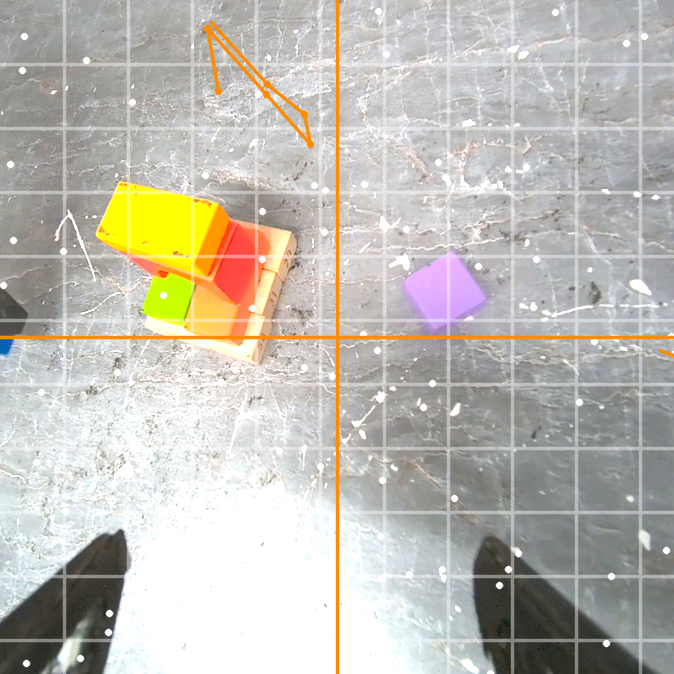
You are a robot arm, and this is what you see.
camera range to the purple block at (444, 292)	19 centimetres
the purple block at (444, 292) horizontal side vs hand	Right
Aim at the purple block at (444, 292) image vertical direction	Up
